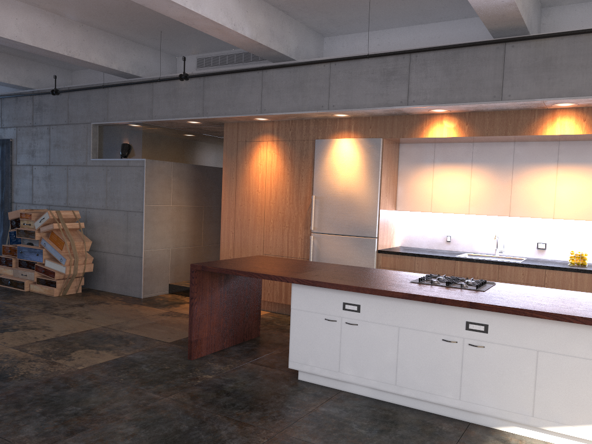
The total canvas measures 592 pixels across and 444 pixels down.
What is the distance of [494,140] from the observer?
6106 mm

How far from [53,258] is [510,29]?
7.11 m

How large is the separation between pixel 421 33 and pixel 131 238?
5188 millimetres

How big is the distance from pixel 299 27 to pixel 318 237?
9.16ft

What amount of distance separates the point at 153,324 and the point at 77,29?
4.25 meters

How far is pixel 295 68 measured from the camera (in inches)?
252

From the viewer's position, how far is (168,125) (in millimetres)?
8182

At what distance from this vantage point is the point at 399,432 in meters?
3.69

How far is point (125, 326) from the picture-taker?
6247mm

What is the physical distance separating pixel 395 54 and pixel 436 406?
3699 mm

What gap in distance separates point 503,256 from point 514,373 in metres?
2.87

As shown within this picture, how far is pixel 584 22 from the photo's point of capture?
572 cm

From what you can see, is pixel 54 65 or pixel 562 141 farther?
pixel 54 65

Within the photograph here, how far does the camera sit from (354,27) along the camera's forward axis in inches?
271

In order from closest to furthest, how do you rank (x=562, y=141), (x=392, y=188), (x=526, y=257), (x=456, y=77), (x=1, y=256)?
1. (x=456, y=77)
2. (x=562, y=141)
3. (x=526, y=257)
4. (x=392, y=188)
5. (x=1, y=256)

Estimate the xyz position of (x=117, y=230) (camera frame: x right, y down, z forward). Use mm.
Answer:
(-3191, -45, 8139)

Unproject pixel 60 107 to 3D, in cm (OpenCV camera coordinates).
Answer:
(-440, -215, 874)

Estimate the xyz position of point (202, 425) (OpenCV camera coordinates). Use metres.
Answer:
(-0.82, 1.38, 3.66)

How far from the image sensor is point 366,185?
21.2 feet

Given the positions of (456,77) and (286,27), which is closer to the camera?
(456,77)

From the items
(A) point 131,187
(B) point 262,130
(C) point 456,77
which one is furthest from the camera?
(A) point 131,187

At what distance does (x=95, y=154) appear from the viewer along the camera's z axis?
8438 millimetres

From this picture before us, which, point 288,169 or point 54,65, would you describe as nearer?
point 288,169
